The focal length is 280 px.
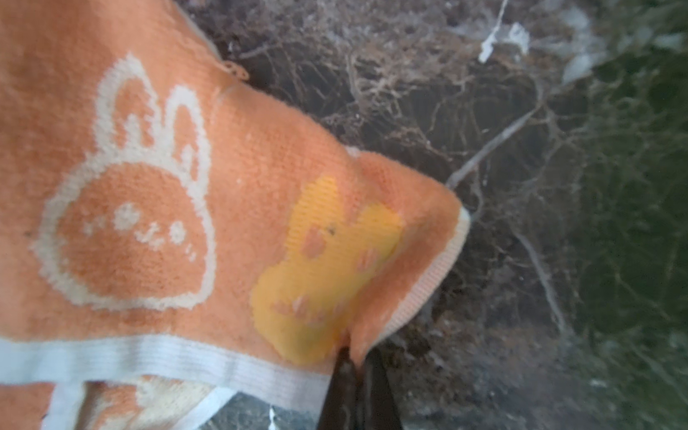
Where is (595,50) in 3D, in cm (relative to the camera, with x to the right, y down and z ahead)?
(7.3, -4.5, 7.6)

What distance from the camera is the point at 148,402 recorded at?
0.105 meters

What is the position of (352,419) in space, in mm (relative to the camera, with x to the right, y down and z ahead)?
(2, 44, 66)

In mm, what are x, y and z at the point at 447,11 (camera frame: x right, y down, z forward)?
(32, -58, 82)

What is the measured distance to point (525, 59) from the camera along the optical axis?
0.262 ft

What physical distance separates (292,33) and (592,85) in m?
0.093

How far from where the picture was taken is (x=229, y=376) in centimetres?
9.8

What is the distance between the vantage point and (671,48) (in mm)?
73

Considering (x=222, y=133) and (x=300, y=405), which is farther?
(x=300, y=405)

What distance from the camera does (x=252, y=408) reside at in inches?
4.30

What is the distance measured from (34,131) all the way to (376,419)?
117 mm

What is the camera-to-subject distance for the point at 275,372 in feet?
0.312

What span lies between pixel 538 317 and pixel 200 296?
107 mm

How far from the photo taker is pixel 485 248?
0.290 feet

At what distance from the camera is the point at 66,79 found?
82 millimetres

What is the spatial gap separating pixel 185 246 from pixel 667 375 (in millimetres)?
153

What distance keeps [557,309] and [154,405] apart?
14.0cm

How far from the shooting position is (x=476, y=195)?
0.285 feet

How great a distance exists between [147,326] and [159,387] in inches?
0.94
